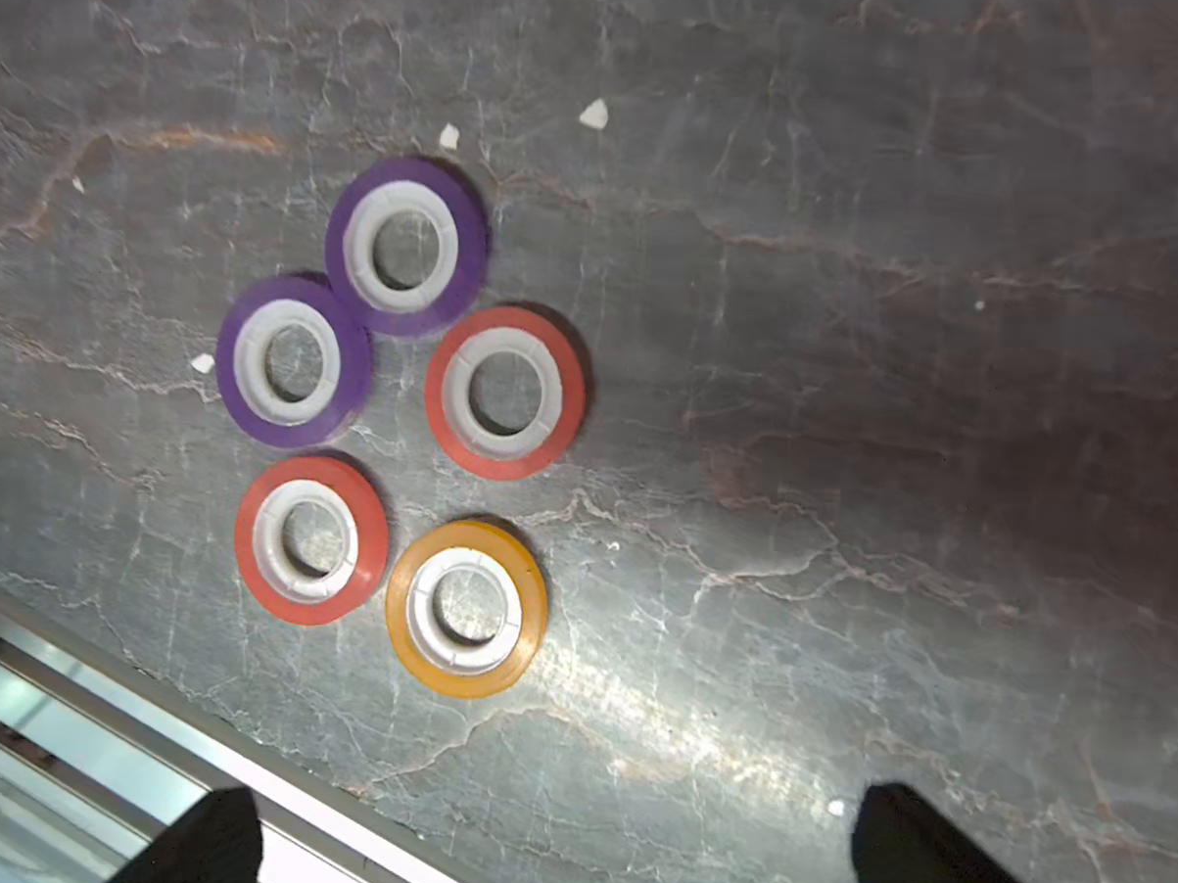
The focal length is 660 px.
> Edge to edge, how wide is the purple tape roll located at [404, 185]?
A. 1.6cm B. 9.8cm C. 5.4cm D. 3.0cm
C.
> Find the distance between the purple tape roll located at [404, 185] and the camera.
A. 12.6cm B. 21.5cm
B.
